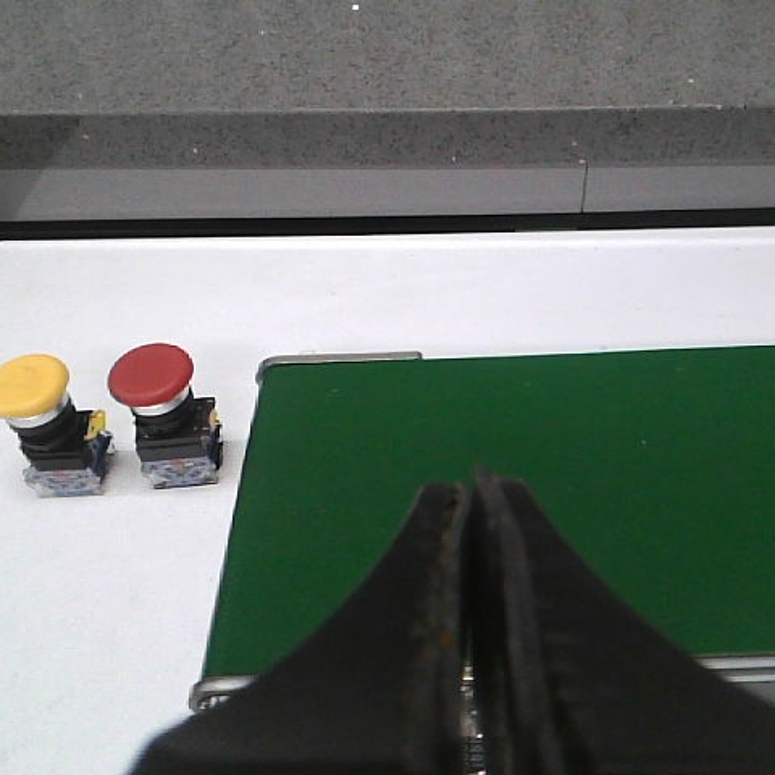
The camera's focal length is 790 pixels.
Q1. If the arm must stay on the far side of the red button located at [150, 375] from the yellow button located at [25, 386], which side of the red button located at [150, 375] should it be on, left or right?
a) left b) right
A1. b)

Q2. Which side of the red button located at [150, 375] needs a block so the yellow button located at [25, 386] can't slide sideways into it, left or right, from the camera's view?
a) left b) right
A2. a)

